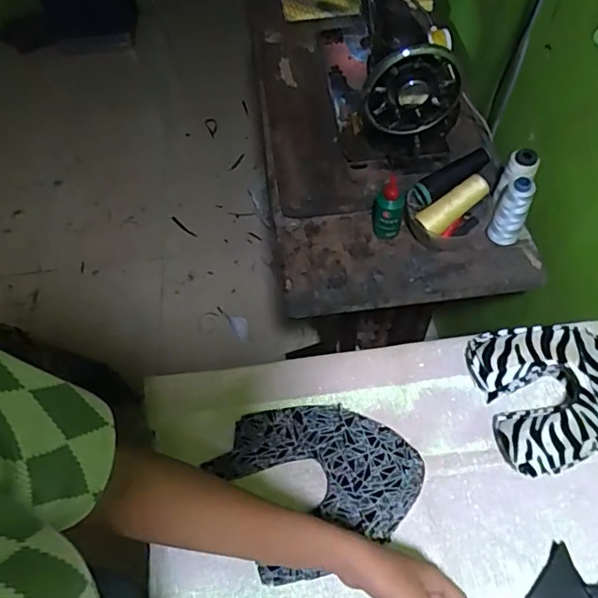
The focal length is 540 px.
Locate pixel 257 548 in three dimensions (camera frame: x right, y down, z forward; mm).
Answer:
(-34, 205, 447)

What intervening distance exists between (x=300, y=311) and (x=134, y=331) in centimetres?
112.4

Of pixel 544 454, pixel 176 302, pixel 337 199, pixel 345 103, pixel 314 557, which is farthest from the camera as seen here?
pixel 176 302

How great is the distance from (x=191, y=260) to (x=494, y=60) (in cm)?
112.8

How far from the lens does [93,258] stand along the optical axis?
6.254ft

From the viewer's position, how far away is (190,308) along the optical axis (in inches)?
68.81

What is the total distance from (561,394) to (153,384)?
1.731 ft

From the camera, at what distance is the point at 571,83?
0.814 meters

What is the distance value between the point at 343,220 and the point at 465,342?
28.5 centimetres

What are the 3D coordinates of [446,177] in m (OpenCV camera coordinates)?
(0.221, -0.182, 0.813)

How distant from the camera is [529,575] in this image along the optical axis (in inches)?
23.05

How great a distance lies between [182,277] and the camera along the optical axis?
180.9cm

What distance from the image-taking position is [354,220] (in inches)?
34.36

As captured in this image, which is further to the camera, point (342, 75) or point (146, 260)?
point (146, 260)

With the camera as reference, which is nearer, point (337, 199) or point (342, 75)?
point (337, 199)

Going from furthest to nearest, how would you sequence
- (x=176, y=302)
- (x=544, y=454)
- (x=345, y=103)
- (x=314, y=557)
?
(x=176, y=302)
(x=345, y=103)
(x=544, y=454)
(x=314, y=557)

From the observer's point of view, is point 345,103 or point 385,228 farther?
point 345,103

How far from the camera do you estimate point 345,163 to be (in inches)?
35.42

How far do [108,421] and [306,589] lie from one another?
0.337 metres

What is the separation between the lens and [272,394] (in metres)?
0.709

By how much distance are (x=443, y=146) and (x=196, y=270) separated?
41.91 inches

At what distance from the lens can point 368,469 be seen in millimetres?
616

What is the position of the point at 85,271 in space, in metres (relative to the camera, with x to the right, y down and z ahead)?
(-0.735, -0.096, 1.869)
